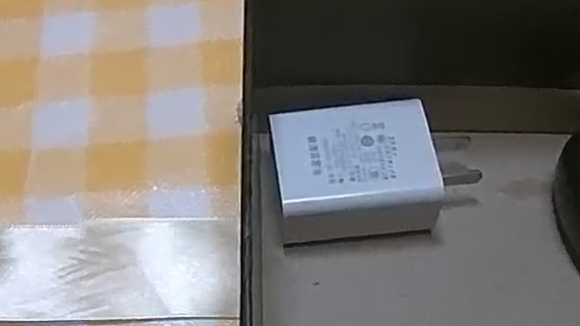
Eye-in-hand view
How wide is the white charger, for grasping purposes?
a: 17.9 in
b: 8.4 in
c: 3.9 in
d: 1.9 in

d

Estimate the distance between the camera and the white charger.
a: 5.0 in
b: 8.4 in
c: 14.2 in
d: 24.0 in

b

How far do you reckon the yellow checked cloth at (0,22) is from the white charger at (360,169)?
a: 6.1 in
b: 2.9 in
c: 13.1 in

a

